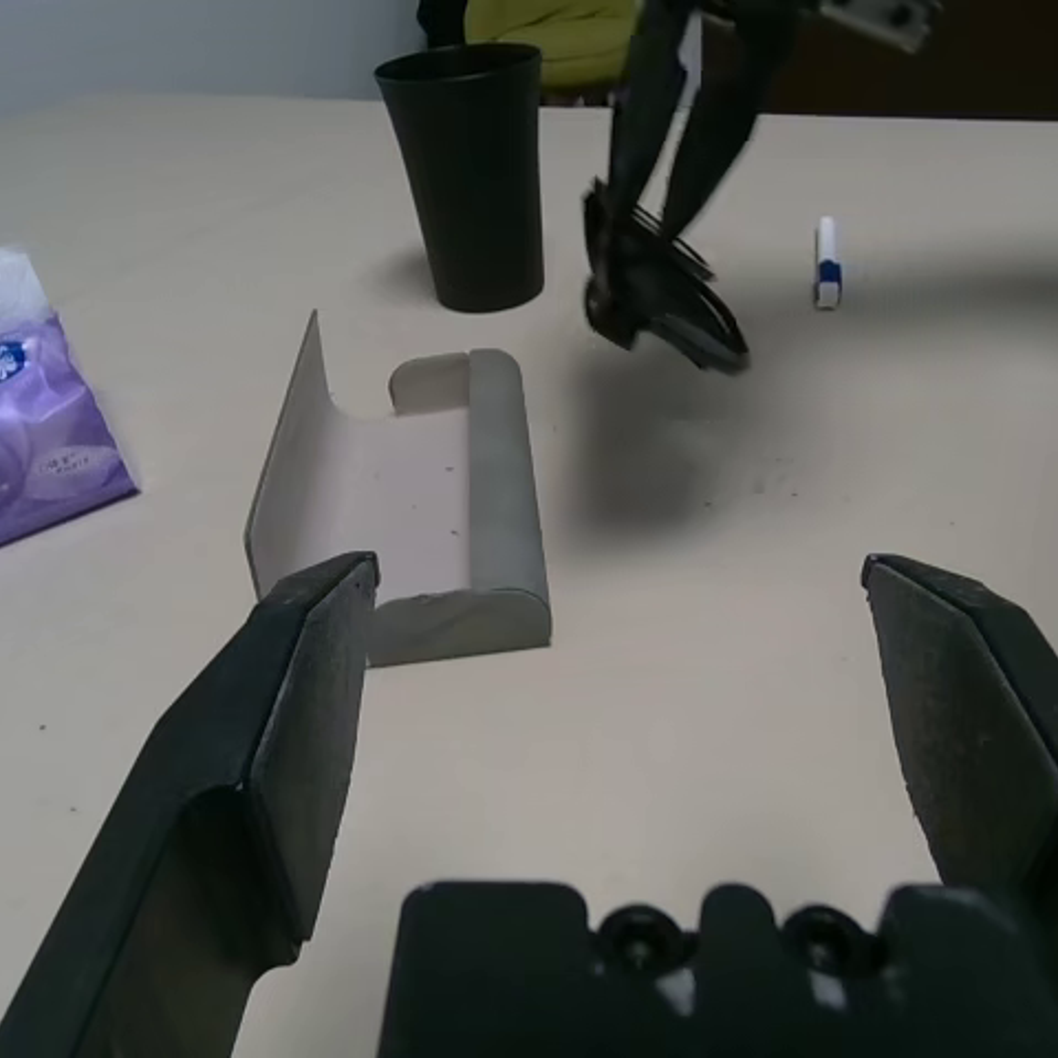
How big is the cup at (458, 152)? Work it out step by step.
Actual size ≈ 13.3 cm
Endpoints: (457, 48), (462, 310)
Size in pixels = √((462 - 457)² + (310 - 48)²) = 262 px
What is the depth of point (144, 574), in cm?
31.2
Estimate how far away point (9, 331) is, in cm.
32.8
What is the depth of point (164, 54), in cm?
166.3
